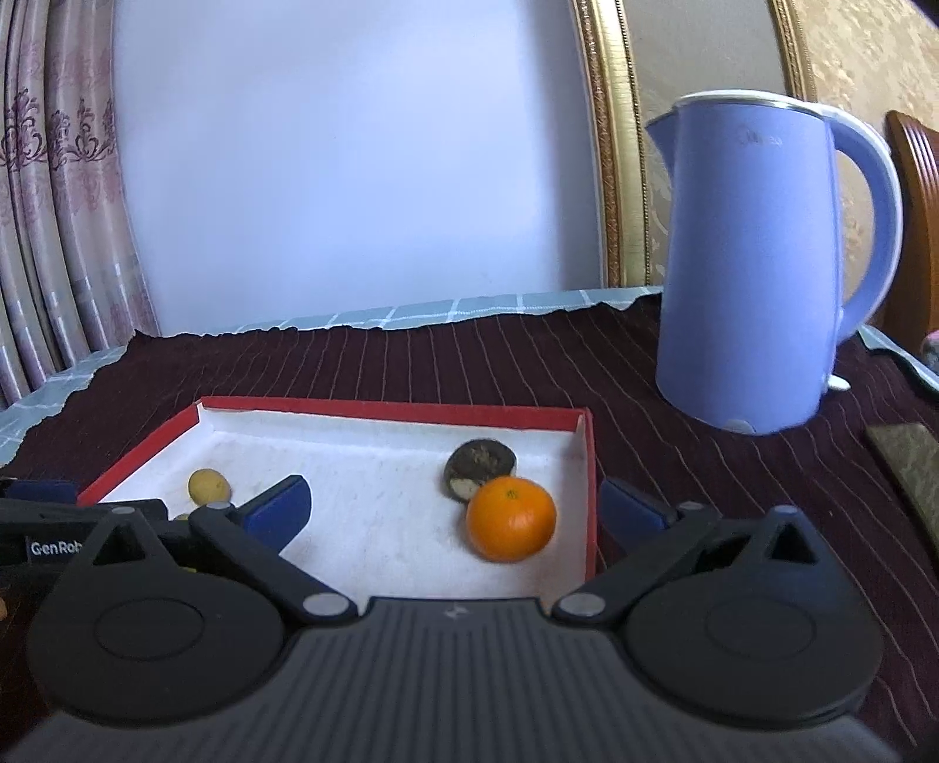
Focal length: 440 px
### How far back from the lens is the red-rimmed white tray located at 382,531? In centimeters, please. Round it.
23 cm

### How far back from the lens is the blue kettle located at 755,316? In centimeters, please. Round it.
23 cm

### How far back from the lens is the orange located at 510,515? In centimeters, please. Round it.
19 cm

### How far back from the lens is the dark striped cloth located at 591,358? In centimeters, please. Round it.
39 cm

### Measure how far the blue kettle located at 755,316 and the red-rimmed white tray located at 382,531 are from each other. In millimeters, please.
262 mm

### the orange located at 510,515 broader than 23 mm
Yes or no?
yes

